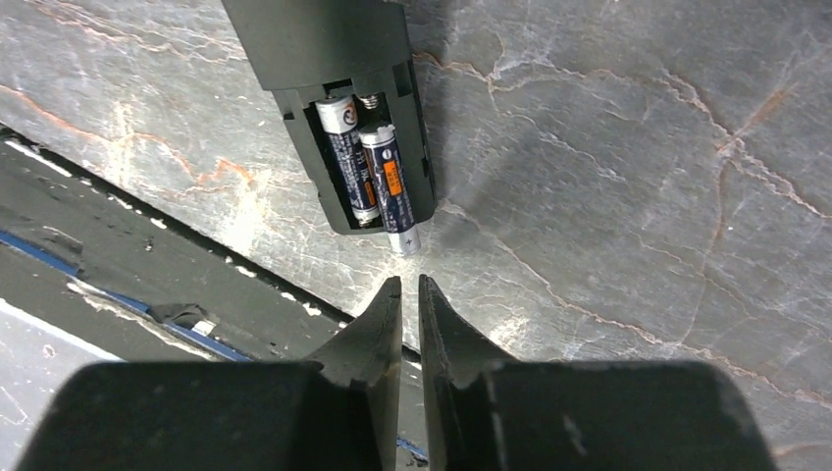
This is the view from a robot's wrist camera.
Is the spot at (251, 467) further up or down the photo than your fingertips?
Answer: down
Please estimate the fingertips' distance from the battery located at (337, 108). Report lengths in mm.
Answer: 67 millimetres
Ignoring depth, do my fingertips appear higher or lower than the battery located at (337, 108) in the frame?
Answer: lower
